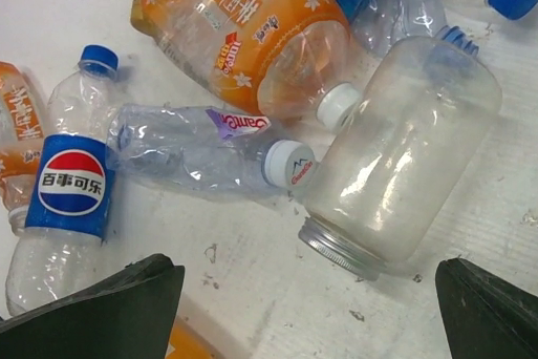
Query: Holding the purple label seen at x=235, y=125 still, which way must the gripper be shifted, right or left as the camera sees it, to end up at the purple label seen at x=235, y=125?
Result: Left
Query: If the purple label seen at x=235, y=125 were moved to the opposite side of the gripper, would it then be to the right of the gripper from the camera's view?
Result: Yes
